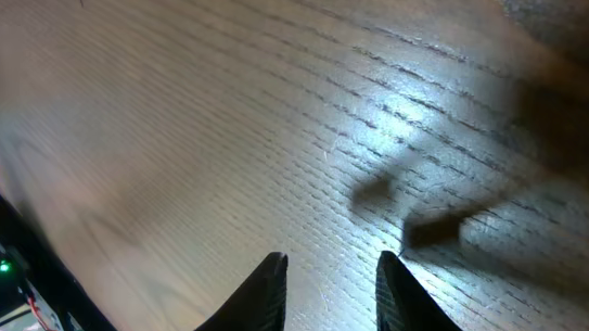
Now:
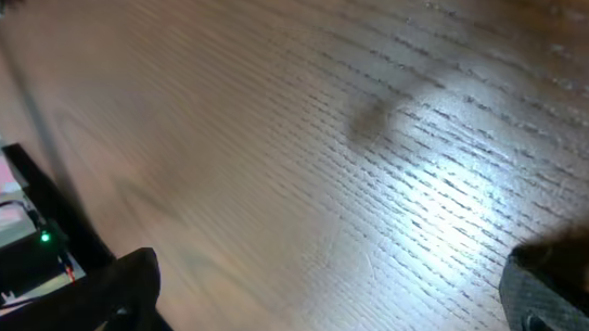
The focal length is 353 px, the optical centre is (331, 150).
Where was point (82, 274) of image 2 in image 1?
[46, 306]
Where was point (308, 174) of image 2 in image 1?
[259, 206]
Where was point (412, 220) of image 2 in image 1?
[358, 255]
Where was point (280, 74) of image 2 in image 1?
[225, 108]
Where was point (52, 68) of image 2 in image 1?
[6, 92]
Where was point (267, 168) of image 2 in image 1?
[220, 200]
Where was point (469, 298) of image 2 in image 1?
out of view
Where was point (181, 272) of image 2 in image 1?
[146, 301]
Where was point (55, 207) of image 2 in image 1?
[16, 234]
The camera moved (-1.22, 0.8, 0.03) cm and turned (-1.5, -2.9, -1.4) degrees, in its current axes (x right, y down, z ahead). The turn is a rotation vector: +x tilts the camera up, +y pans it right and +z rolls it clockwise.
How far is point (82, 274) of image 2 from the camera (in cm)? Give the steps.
Same point in image 1: (46, 306)
Lens distortion: small
Corrected for the turn = (46, 306) rotated by (1.5, 2.9, 1.4) degrees = (74, 283)
Shift in y = 283 - 274 = 9 px, too small to triangulate
Depth ≈ 40.1 cm
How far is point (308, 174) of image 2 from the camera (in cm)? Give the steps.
Same point in image 1: (259, 206)
Lens distortion: small
Corrected for the turn = (259, 206) rotated by (1.5, 2.9, 1.4) degrees = (276, 195)
Shift in x = 276 - 308 = -32 px
Pixels from centre = 276 - 331 = -55 px
Depth = (focal length * move right - pixels from centre * move ahead) / shift = (353 * (-1.22) - (-55) * 0.03) / (-32) = (-430.66 - (-1.65)) / (-32) = -429.01 / (-32) = 13.4 cm
